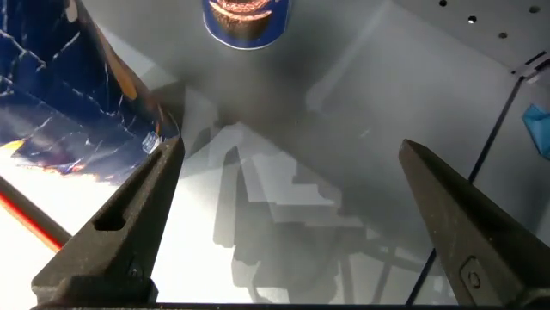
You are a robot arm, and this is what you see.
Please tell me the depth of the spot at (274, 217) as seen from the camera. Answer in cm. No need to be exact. 19
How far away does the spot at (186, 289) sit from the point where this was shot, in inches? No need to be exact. 7
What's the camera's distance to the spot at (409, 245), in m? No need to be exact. 0.19
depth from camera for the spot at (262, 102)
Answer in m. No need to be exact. 0.22
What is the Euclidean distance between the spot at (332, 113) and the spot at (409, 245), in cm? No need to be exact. 11
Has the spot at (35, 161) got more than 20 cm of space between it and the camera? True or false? False.
